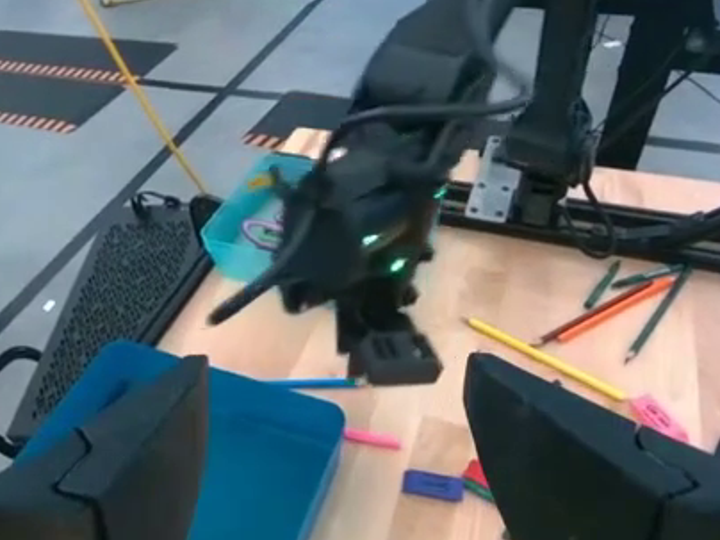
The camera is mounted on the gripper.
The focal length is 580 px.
1. Can you tell how far pixel (93, 409) is from the camera?
~52.7 cm
2. Could you estimate how far pixel (350, 487) is from the camera?
~51.1 cm
3. Let me know how far beyond pixel (405, 261) pixel (599, 200) sits along the viewing direction.
~37.3 cm
4. Check whether the distance from the camera to pixel (18, 218) is below 100 cm. Return a boolean.
false
5. Estimate the camera's range to pixel (271, 391).
~50.9 cm
6. Between pixel (405, 261) and pixel (93, 409), what's the distance?
~33.6 cm
